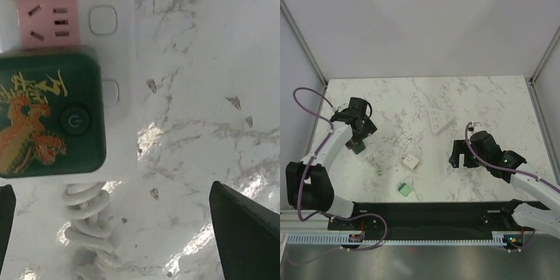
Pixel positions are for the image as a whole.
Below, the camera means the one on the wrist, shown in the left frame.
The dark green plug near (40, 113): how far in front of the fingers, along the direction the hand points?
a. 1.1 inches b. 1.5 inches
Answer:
a
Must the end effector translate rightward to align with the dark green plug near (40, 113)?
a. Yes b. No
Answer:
b
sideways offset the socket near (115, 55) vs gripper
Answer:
Right 0.1 inches.
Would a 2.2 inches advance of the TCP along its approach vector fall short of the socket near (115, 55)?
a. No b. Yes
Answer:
b
